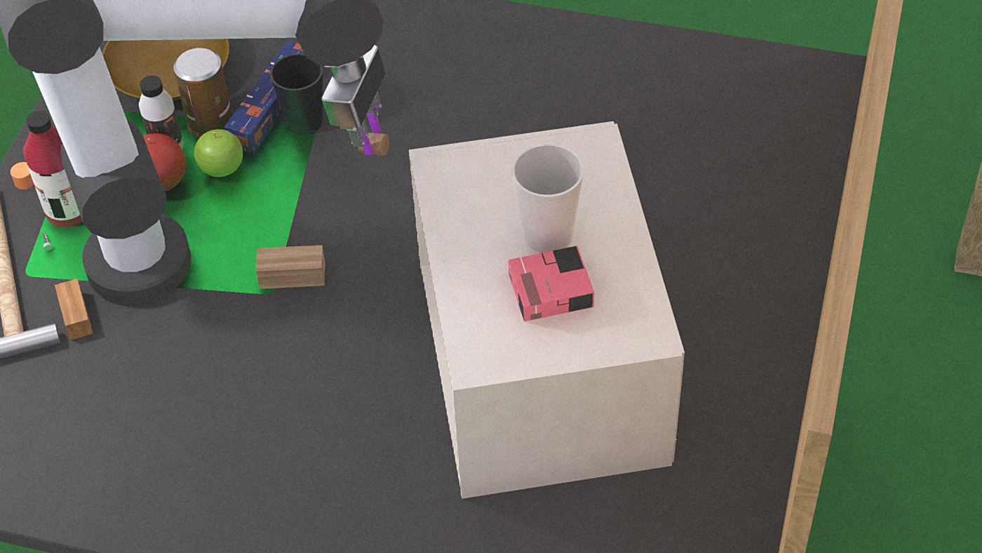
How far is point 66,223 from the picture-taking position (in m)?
2.328

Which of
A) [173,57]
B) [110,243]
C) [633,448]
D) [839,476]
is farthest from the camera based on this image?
[839,476]

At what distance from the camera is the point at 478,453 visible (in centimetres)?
197.0

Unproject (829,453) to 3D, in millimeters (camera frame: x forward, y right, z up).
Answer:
(3049, 610, -319)

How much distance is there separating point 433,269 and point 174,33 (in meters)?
0.410

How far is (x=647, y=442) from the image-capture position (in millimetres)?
2011

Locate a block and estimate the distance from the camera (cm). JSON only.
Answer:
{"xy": [290, 267], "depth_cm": 222.9}

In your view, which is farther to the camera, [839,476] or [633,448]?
[839,476]

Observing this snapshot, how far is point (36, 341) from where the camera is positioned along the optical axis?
7.166 ft

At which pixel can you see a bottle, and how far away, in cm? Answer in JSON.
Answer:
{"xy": [50, 171], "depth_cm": 224.7}

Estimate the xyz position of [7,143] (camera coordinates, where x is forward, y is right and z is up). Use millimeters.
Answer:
(3603, -1030, 283)

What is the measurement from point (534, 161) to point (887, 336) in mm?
1463

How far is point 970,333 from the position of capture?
3209 mm

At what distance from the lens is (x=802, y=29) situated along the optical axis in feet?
12.309

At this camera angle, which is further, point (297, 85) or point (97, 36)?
point (297, 85)

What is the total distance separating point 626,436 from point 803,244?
448 millimetres

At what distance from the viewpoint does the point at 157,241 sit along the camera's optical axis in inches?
87.63

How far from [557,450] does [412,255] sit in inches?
16.35

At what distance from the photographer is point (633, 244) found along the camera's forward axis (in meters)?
1.990
